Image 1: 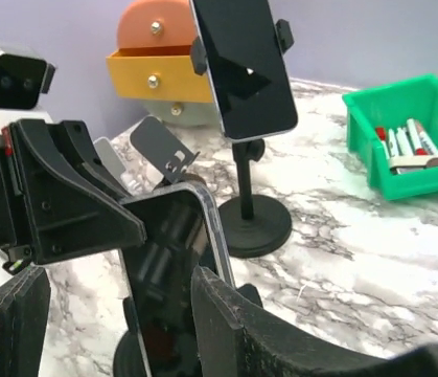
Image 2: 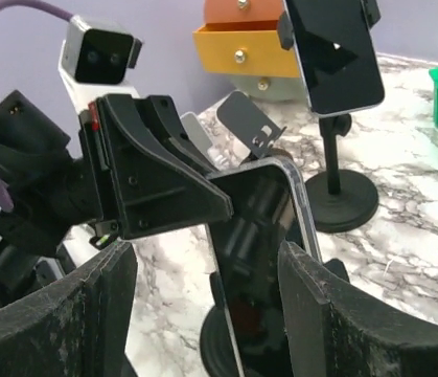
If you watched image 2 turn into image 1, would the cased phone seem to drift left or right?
left
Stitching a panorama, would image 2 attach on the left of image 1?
yes
